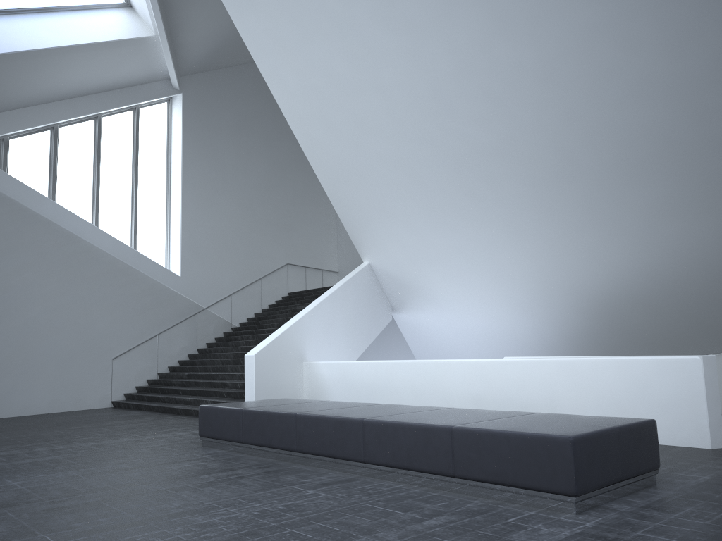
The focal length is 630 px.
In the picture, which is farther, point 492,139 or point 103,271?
point 103,271

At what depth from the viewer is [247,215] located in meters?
21.9

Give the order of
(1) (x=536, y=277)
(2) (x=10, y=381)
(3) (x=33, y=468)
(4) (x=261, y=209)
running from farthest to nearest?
1. (4) (x=261, y=209)
2. (2) (x=10, y=381)
3. (1) (x=536, y=277)
4. (3) (x=33, y=468)

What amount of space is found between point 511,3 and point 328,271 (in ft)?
59.8

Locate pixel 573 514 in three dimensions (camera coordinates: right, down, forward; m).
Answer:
(1.57, 1.81, 4.62)

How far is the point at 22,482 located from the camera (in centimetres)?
647

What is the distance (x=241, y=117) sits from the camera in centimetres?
2207

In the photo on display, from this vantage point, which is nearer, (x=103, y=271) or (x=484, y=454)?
(x=484, y=454)

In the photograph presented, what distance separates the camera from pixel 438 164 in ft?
39.0

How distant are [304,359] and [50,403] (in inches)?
263

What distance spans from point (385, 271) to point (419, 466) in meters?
11.4

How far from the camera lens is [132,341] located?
682 inches

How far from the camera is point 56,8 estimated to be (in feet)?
48.4

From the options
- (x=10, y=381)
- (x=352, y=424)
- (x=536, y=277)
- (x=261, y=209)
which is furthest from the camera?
(x=261, y=209)

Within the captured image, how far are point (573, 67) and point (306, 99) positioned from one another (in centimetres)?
605

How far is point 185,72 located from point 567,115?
14215mm

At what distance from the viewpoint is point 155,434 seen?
10.2 meters

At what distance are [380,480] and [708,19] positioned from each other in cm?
609

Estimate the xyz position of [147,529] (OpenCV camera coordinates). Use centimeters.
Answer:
(-155, 188, 454)

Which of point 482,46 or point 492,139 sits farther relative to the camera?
point 492,139

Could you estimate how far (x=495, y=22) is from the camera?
8625mm

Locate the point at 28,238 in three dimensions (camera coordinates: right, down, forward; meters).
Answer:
(-8.02, -0.77, 15.09)

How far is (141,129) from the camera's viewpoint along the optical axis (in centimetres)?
1905
